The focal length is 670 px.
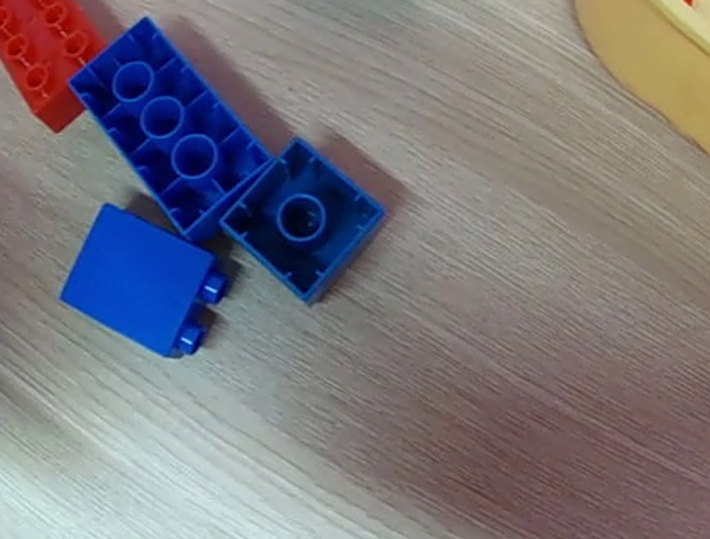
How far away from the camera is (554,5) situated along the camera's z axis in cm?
20.7

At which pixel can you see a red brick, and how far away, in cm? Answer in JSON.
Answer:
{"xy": [30, 35], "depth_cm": 18.8}

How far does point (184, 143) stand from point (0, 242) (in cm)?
7.7

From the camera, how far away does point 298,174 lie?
0.182 metres

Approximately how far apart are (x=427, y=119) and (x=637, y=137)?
0.231 ft

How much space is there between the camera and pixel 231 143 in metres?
0.182

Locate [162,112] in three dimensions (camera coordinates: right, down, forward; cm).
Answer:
(-5.6, -4.6, 18.2)

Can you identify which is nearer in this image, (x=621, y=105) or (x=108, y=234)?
(x=108, y=234)

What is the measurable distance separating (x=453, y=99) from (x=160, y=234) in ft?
0.321

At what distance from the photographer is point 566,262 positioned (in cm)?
19.3

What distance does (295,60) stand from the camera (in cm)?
20.3

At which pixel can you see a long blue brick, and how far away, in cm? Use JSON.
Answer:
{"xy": [171, 124], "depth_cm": 18.6}

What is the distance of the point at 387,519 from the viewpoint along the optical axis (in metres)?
0.181

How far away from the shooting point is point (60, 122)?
0.196 m

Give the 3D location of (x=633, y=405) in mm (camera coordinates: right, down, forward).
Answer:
(86, 41, 186)

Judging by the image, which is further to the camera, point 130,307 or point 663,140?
point 663,140

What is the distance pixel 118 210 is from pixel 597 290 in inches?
5.66

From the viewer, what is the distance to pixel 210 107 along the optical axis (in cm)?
18.4
